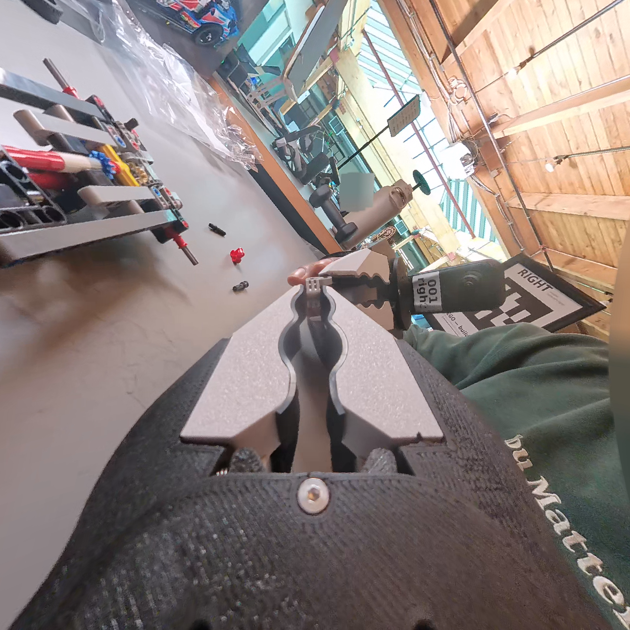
Q: Is the point at (613, 137) in front of the grey desk at (102, 341), as seen from the camera? (Y/N)
A: N.
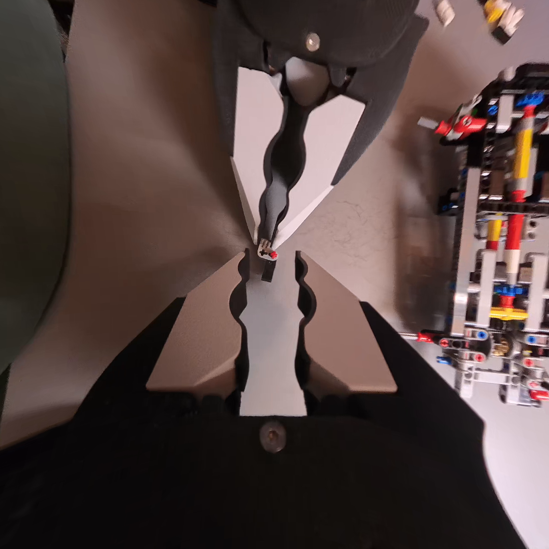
Q: Is the point at (209, 190) in front of the point at (223, 393), as seen from the camera? (Y/N)
A: N.
